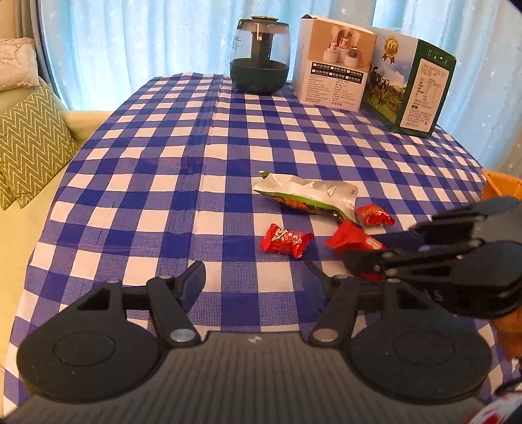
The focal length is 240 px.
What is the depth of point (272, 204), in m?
0.244
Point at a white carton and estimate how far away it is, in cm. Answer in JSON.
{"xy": [334, 62], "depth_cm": 39.2}
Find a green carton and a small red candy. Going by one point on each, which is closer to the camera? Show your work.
Green carton: pixel (413, 82), depth ≈ 33.4 cm
Small red candy: pixel (285, 241), depth ≈ 19.7 cm
Depths: 19.7 < 33.4
Closer: small red candy
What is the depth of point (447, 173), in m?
0.332
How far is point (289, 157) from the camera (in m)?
0.302
